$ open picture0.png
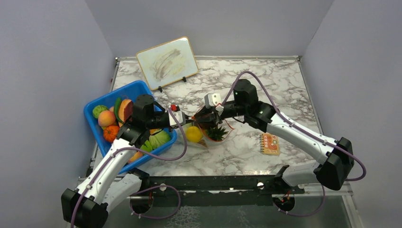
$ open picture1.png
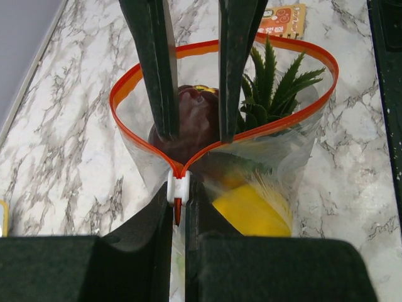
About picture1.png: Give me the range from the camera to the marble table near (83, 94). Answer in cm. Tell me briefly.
Around 56.1 cm.

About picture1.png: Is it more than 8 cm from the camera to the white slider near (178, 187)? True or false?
true

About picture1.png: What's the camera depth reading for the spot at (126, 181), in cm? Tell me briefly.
Looks like 43.8 cm.

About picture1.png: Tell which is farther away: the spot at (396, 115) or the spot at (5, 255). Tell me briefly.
Probably the spot at (396, 115).

